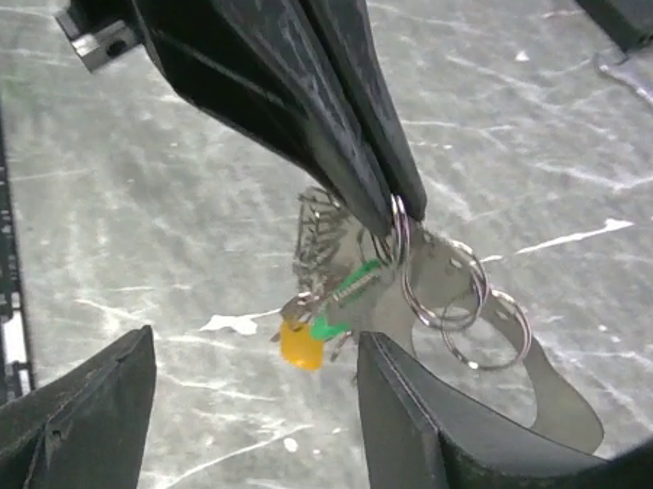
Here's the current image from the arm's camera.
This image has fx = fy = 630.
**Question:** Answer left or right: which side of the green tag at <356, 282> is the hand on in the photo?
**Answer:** left

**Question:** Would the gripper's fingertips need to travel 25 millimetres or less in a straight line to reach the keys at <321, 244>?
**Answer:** no

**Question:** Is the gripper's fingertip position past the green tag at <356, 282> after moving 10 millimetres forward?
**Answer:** no

